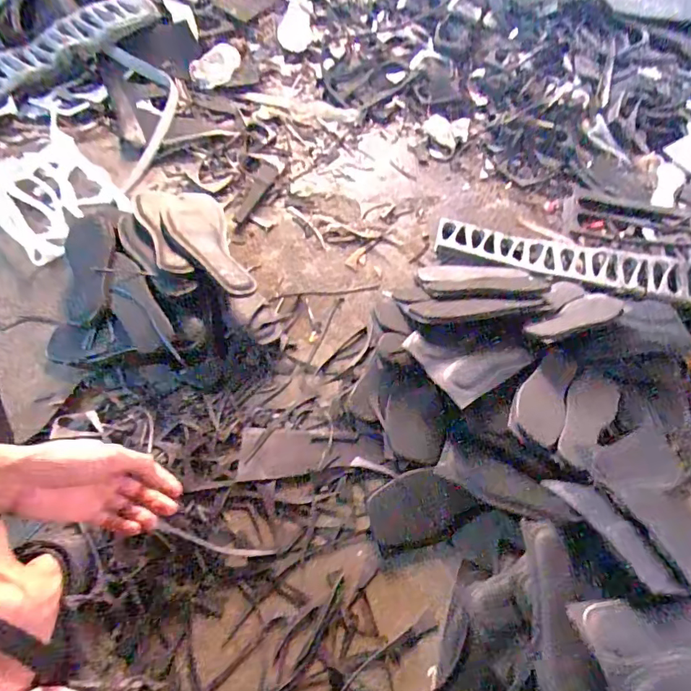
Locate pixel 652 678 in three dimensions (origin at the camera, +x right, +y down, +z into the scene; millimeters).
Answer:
(346, 375, 494)

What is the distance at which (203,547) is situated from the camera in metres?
0.632

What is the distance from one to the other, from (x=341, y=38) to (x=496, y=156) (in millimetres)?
603

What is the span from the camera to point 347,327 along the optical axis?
0.904 meters

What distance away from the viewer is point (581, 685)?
20.43 inches

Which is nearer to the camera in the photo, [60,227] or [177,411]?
[177,411]

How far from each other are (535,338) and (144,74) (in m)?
1.130

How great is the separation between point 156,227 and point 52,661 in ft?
2.164

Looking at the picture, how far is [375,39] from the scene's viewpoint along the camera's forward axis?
4.999ft

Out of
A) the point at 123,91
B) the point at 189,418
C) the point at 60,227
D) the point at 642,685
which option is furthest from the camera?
the point at 123,91

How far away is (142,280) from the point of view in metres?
0.818

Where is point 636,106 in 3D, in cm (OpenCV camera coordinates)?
(87.8, -71.3, 145.3)

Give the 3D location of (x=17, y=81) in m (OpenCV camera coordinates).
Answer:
(-0.755, -0.603, 1.165)

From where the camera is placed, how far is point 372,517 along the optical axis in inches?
26.93

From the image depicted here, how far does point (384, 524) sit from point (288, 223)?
0.670m

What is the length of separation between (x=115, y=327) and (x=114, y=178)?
43.0 cm

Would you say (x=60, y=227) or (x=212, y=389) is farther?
(x=60, y=227)

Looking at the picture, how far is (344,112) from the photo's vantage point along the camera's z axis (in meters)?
1.331

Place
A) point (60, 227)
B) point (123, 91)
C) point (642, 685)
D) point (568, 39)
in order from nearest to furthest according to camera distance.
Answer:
point (642, 685) → point (60, 227) → point (123, 91) → point (568, 39)

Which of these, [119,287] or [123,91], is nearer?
[119,287]

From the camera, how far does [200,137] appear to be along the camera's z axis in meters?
1.126

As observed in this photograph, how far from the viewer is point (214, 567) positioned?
621 millimetres

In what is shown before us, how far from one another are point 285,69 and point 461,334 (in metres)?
1.067
